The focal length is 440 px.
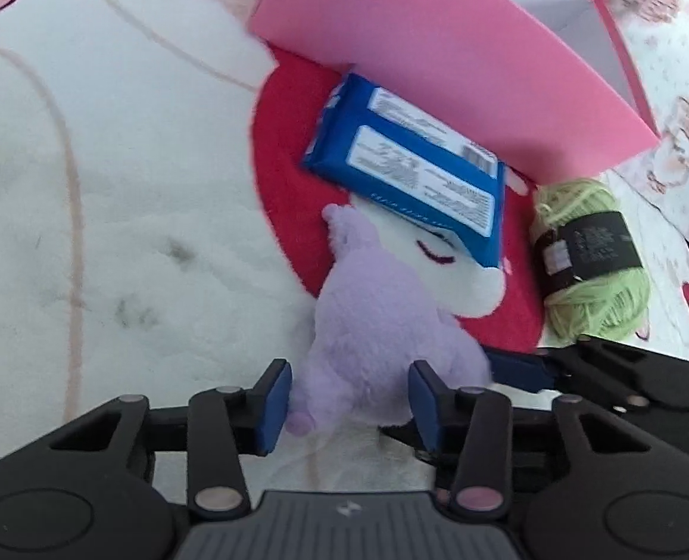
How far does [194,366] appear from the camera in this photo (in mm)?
156

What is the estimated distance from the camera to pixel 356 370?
0.475ft

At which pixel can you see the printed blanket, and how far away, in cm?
(43, 255), 13.7 cm

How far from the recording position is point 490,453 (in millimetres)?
71

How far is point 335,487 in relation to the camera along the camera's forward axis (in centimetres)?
16.7

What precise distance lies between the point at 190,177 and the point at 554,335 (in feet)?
0.810

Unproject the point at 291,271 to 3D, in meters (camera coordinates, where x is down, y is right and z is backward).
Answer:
(-0.004, -0.023, -0.192)

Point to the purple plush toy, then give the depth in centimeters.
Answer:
[377, 328], 15.0 centimeters

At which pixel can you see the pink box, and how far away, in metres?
(436, 47), 0.220 metres

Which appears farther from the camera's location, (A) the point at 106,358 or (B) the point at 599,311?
(B) the point at 599,311

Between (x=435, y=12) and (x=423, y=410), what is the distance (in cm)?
19.4

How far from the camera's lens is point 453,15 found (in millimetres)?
197

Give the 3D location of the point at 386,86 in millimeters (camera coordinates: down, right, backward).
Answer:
(-119, 26, -255)

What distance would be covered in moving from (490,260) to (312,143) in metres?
0.115

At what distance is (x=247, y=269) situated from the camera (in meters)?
0.181

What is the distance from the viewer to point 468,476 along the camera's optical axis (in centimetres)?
6.5

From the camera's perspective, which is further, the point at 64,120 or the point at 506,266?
the point at 506,266

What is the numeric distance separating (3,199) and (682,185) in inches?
25.87

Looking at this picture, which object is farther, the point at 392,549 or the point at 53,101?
the point at 53,101

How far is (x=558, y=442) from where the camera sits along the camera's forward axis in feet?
0.244
